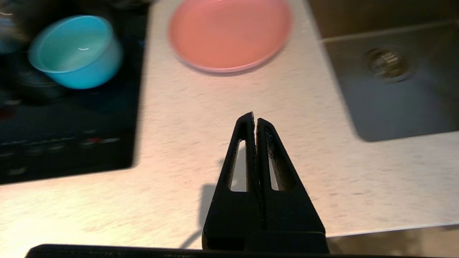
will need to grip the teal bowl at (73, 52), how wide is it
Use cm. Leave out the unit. 11.5
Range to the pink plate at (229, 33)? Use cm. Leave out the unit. 40.3
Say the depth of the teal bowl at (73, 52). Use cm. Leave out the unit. 38.4
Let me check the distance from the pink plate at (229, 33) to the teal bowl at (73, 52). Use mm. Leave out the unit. 262
